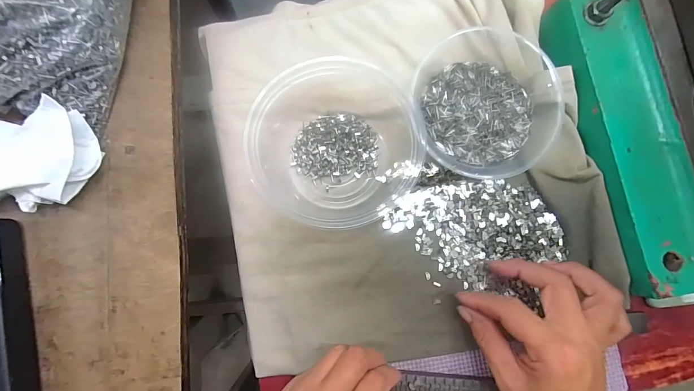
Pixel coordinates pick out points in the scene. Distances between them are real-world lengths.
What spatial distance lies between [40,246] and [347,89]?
0.932ft

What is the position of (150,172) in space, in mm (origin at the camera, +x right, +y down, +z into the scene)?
(-160, -19, 268)

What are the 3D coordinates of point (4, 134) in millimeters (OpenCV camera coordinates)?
(-255, -45, 245)

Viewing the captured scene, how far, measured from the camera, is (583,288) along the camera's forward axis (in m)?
0.233

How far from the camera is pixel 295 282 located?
28.4 centimetres

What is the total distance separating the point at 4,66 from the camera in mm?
224

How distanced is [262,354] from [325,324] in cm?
6.2

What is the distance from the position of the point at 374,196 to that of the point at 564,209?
16.4 cm

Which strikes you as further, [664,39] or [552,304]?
[664,39]

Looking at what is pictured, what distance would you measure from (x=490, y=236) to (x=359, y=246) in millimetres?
115

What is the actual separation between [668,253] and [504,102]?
17.1 centimetres

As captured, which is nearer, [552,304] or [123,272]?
[552,304]

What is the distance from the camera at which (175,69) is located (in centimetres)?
28.2

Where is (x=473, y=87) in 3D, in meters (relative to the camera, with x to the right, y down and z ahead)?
(0.111, -0.095, 0.287)

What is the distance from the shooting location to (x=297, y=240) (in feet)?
0.940

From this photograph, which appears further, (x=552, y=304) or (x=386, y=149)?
(x=386, y=149)

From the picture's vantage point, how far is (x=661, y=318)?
0.979 ft

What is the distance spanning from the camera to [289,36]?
0.322 meters

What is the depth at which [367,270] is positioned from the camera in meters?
0.289

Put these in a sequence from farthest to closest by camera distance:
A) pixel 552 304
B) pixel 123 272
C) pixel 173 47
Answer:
pixel 173 47
pixel 123 272
pixel 552 304

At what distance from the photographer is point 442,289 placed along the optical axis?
0.285 meters

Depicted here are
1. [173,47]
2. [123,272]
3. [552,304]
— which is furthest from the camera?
[173,47]

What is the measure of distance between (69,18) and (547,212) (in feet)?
1.313
